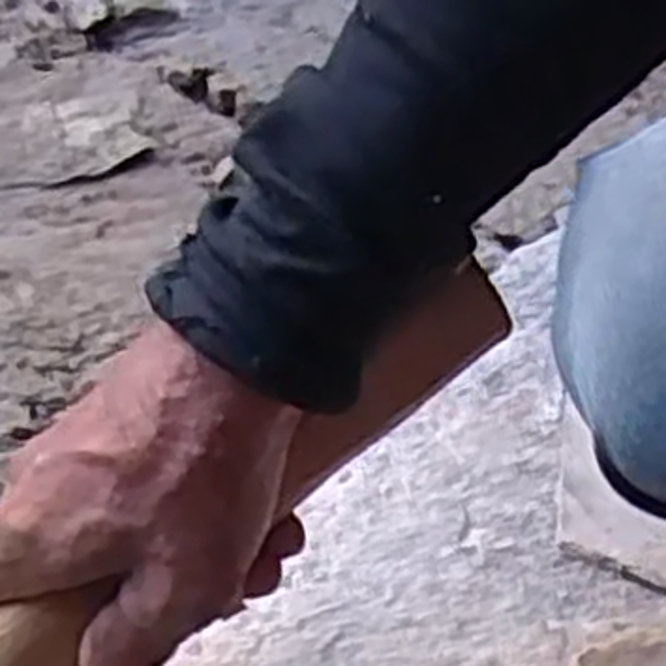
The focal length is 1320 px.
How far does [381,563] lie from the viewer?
535 millimetres

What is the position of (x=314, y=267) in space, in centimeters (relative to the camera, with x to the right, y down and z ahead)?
(-0.5, -1.7, 35.2)

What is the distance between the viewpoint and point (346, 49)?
1.212 ft

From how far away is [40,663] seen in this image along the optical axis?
0.41 m

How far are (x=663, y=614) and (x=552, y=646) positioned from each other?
47 millimetres

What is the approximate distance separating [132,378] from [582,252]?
131mm

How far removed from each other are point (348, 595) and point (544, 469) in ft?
0.34

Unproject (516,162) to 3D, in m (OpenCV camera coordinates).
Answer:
(0.052, -0.048, 0.386)

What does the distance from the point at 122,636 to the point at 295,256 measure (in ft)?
0.43

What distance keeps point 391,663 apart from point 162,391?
191mm

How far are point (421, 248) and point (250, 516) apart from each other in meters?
0.09

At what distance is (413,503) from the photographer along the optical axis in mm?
553

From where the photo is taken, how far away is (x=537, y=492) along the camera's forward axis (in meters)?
0.56

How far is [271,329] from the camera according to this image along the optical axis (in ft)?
1.16

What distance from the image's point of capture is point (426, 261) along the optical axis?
37.9 centimetres

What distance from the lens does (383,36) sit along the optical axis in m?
0.36

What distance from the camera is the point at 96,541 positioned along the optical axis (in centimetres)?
37.8

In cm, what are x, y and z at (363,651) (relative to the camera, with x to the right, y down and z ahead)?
(1.2, 12.5, 50.9)
